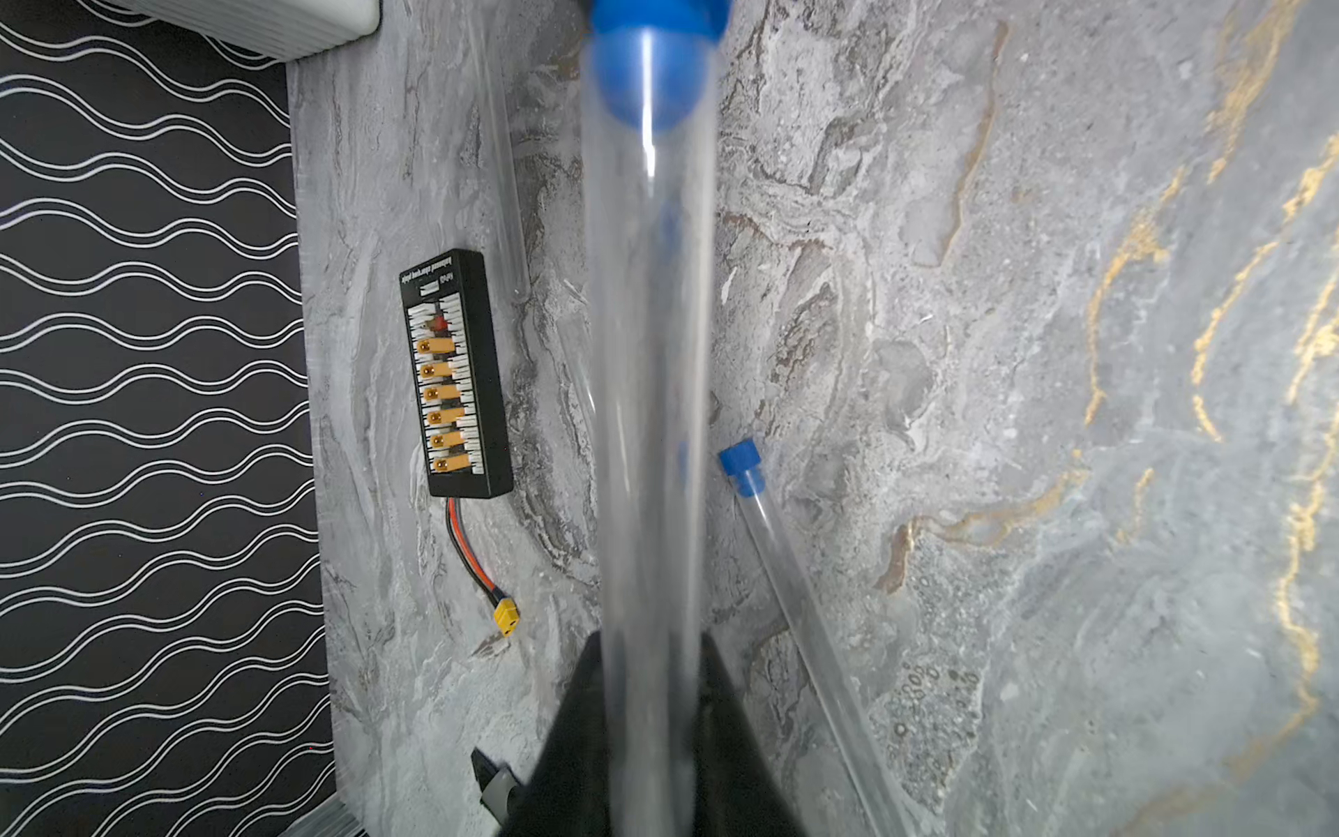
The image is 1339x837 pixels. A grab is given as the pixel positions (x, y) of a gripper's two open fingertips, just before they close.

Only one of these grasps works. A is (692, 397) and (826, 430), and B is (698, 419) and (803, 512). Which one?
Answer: B

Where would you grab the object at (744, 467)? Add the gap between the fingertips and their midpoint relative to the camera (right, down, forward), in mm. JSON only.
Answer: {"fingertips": [[685, 444], [813, 489]], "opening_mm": 61, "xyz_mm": [36, 28, 202]}

